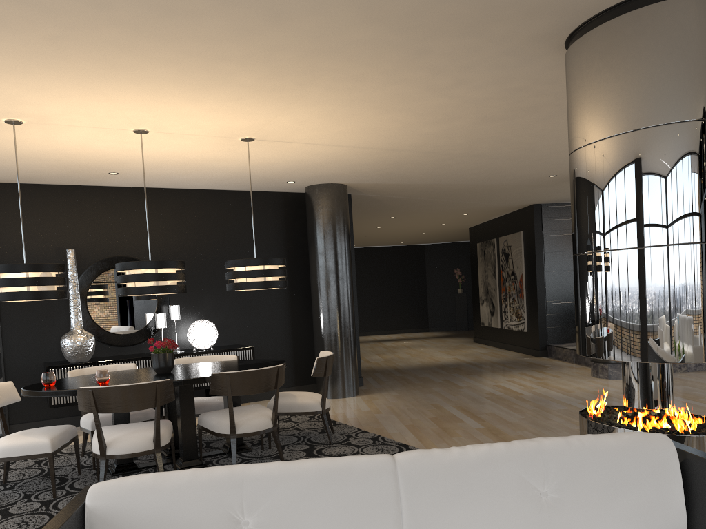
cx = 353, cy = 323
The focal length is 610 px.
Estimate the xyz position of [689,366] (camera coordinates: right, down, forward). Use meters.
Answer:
(4.61, 0.59, 8.32)

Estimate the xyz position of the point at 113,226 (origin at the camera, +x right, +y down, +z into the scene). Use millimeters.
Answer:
(-2783, -1122, 7070)

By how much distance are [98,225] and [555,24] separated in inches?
216

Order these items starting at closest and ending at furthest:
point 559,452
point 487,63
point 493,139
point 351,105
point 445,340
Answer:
1. point 559,452
2. point 487,63
3. point 351,105
4. point 493,139
5. point 445,340

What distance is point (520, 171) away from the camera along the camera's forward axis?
762cm

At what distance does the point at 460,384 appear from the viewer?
842 centimetres

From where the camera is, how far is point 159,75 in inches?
147

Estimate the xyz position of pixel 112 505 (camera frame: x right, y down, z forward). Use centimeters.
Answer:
(-72, 55, 183)

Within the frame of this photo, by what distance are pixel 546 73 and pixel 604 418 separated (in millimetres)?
2305

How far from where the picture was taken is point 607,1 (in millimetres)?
3082

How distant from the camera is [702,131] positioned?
295 centimetres

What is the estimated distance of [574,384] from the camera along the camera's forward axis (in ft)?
25.9

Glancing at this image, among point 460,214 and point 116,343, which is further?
point 460,214

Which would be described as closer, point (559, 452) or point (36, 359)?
point (559, 452)

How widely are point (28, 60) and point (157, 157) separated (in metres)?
2.41

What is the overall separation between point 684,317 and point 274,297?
5.71 m

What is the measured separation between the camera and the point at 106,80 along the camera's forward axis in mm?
3774

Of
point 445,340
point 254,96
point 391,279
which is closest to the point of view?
point 254,96

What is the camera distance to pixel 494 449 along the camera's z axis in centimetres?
201

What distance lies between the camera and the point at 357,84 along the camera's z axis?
13.4 ft

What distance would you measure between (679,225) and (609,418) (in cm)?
117

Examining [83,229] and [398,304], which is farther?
[398,304]

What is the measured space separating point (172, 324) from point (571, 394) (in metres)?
4.85
